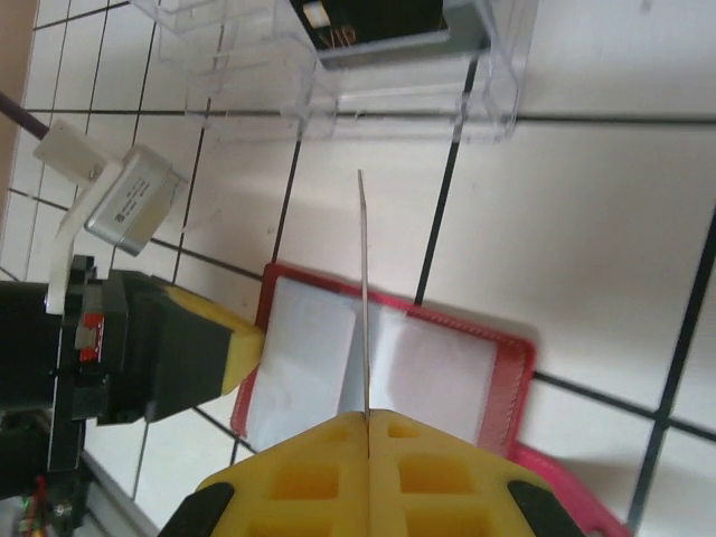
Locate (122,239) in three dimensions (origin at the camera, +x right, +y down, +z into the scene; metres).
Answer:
(-0.098, -0.014, 0.183)

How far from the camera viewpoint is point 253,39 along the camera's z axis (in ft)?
0.945

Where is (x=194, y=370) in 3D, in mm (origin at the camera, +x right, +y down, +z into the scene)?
(-79, 47, 213)

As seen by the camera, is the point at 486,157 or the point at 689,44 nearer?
the point at 689,44

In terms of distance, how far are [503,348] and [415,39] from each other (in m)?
0.128

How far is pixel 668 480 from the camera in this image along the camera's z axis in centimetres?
14.5

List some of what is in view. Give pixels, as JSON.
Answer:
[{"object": "clear tray", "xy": [492, 67]}]

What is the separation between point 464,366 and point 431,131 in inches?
4.25

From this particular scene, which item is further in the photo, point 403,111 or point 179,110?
point 179,110

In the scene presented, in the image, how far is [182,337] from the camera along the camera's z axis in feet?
0.676

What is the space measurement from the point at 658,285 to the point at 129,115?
40.6 centimetres

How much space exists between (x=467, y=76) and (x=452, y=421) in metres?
0.152

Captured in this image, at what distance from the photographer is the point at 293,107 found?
0.261 m

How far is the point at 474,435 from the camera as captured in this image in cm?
18.4

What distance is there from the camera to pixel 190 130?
1.062ft

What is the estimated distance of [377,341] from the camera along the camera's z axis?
0.701 feet

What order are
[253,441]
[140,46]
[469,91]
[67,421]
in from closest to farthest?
[67,421] → [469,91] → [253,441] → [140,46]

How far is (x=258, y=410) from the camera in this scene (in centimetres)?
24.5
